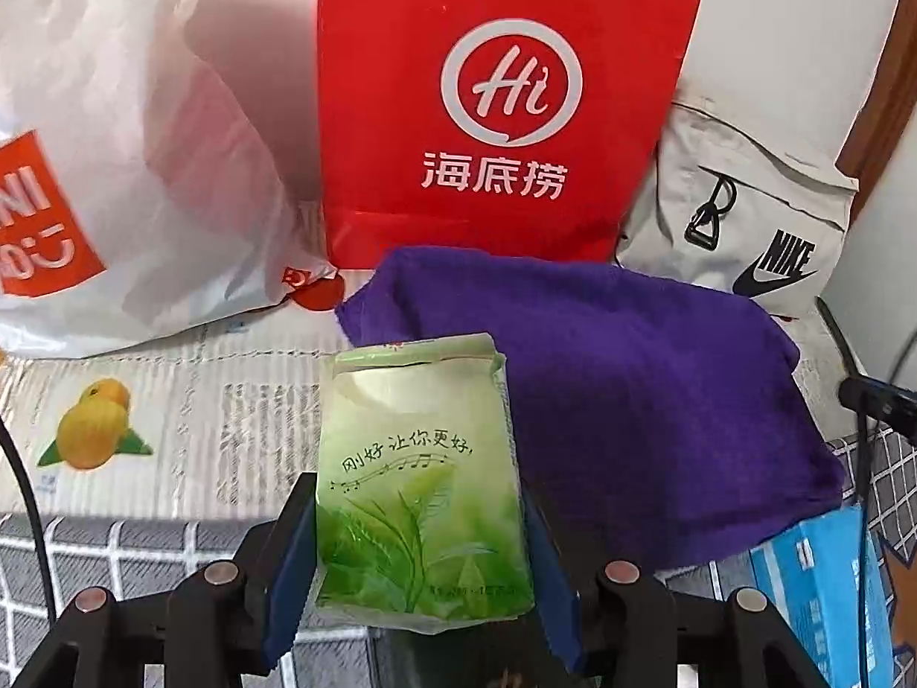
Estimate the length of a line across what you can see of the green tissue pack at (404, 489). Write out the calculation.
True size ≈ 5.0 cm
Edges: (316, 500), (517, 476)
Size in the image = √((517 - 316)² + (500 - 476)²) = 202 px
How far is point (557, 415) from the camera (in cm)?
27.7
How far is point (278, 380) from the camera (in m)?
0.28
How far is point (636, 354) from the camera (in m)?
0.32
